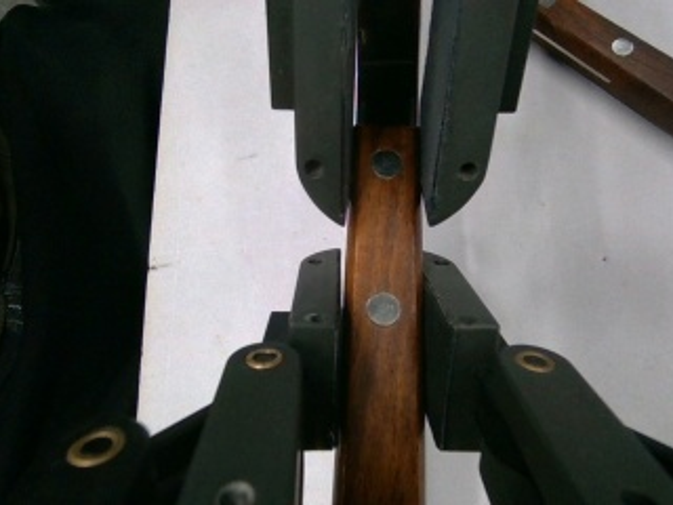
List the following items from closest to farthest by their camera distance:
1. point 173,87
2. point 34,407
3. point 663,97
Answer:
point 663,97, point 173,87, point 34,407

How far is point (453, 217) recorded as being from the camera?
13.4cm

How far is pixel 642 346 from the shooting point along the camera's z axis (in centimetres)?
11.9

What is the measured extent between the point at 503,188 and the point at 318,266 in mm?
75

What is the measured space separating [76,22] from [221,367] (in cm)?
21.4

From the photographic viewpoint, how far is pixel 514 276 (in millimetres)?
127

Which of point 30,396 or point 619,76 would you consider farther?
point 30,396

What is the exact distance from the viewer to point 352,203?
0.270ft

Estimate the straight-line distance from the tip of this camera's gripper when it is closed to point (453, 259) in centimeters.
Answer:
3.2

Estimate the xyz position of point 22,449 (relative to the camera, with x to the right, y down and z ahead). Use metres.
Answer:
(-0.133, 0.083, 0.189)

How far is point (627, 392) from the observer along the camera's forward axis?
116 millimetres

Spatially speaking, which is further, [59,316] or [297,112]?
[59,316]

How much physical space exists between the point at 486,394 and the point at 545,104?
4.43 inches

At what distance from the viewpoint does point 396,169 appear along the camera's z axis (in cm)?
8.2

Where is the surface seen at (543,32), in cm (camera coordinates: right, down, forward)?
(6.4, -6.8, 14.2)

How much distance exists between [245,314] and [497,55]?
0.094m

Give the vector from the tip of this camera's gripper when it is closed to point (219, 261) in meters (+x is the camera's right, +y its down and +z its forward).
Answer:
(-0.041, -0.004, 0.023)

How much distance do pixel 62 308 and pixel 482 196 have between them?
0.596 ft

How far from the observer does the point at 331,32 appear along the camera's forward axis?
63 mm

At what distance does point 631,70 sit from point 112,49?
221mm

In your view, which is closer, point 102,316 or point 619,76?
point 619,76

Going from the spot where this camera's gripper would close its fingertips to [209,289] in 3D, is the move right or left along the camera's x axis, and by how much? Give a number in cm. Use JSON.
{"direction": "left", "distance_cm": 4.4}

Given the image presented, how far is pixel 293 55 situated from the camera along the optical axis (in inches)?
2.78

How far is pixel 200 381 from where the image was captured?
12.5cm

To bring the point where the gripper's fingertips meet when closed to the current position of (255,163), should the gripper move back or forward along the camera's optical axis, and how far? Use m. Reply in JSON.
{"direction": "forward", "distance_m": 0.032}

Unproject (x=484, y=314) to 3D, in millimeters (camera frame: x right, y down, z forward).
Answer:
(21, 9, 65)

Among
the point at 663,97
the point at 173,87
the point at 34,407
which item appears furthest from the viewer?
the point at 34,407
